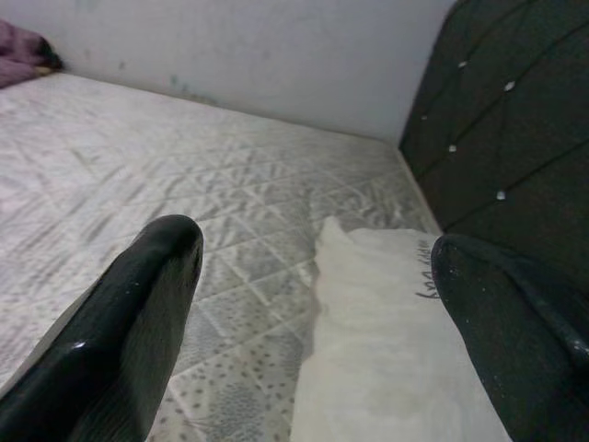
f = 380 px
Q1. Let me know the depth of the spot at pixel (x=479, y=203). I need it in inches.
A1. around 31.0 in

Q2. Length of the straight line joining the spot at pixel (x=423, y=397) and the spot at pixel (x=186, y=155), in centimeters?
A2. around 84.1 cm

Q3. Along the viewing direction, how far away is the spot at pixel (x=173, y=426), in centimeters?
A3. around 42.8 cm

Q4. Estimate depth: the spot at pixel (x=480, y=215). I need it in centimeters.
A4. around 77.6 cm

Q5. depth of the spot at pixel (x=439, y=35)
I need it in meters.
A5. around 1.182 m

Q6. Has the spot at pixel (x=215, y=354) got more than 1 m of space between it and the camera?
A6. no

